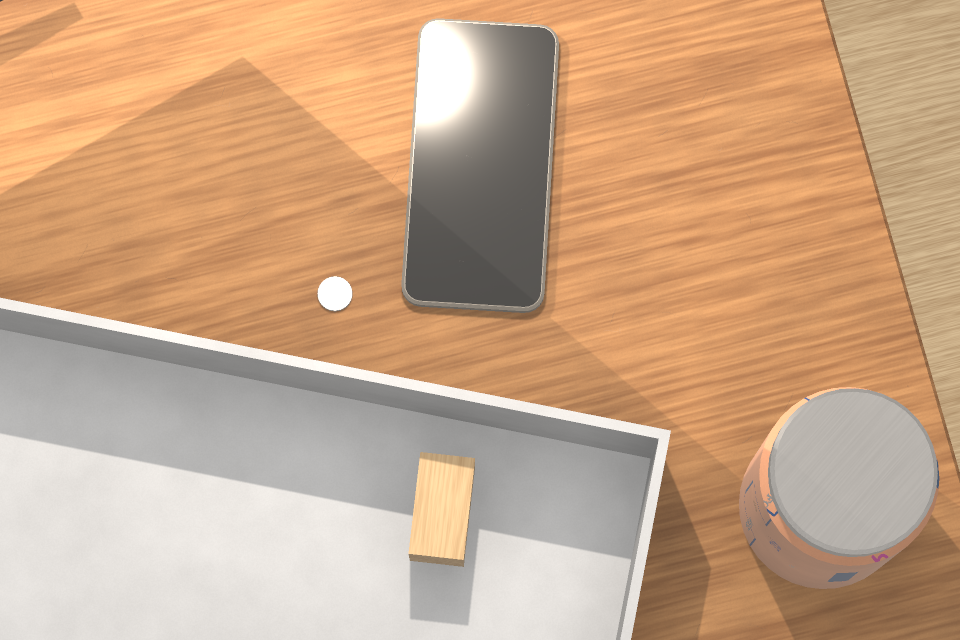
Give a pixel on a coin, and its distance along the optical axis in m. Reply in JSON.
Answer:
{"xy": [334, 293], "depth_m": 1.626}

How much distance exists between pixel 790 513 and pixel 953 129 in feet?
3.457

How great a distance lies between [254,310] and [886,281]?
1.084 ft

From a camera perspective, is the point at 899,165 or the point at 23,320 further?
the point at 899,165

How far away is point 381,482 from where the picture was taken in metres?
1.607

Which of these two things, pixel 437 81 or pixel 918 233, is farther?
pixel 918 233

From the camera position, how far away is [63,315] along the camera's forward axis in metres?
1.549

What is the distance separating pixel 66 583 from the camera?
159.7cm

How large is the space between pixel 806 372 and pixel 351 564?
25.6 cm

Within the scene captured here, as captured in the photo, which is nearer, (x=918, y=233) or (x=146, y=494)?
(x=146, y=494)

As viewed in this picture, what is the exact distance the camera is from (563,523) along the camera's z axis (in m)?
1.603

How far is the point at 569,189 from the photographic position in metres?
1.638

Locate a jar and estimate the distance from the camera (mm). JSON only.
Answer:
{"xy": [838, 488], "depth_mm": 1467}

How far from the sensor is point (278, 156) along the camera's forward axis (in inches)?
64.60

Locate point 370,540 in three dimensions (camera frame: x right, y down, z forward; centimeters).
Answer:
(-5.6, 11.3, 160.2)

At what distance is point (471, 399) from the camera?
1542mm

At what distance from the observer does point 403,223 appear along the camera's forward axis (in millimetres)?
1635

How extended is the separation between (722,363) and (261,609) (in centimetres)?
27.0

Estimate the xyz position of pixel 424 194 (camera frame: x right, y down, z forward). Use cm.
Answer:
(-2.9, -6.6, 162.9)
